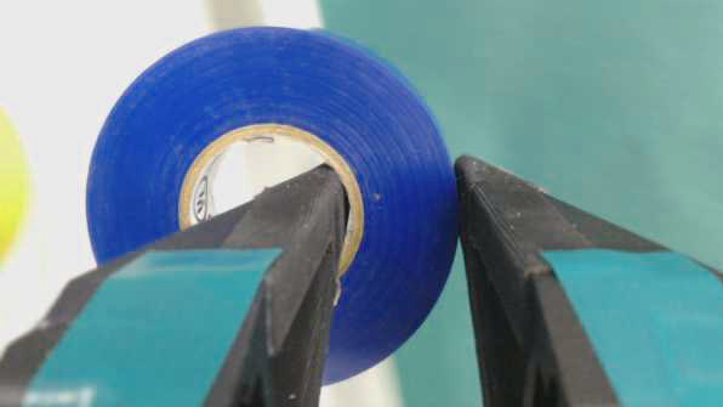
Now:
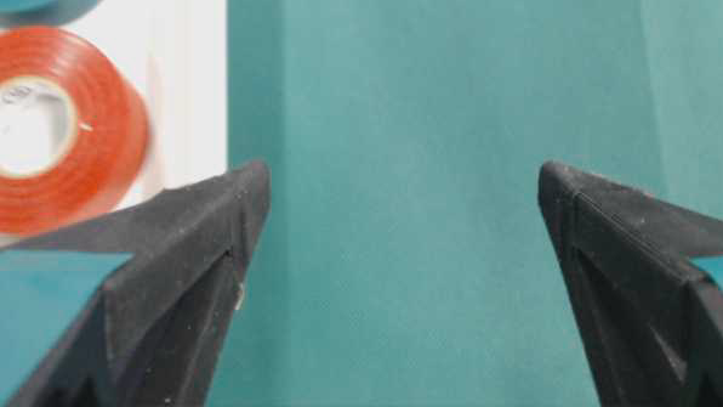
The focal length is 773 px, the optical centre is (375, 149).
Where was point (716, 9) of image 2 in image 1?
out of view
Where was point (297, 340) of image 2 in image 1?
out of view
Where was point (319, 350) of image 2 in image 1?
out of view
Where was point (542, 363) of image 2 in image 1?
out of view
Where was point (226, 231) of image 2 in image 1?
on the gripper
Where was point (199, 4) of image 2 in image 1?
out of view
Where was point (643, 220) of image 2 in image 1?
on the gripper
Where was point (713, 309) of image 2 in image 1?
on the gripper
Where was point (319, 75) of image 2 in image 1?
out of view
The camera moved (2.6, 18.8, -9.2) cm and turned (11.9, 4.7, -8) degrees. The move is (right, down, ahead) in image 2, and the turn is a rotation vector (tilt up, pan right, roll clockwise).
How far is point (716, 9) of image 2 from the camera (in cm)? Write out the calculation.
Match in image 1: out of view, so can't triangulate
Depth by eye ≈ 27.8 cm
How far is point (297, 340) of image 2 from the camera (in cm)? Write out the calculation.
Match in image 1: out of view, so can't triangulate
Depth by eye ≈ 25.4 cm
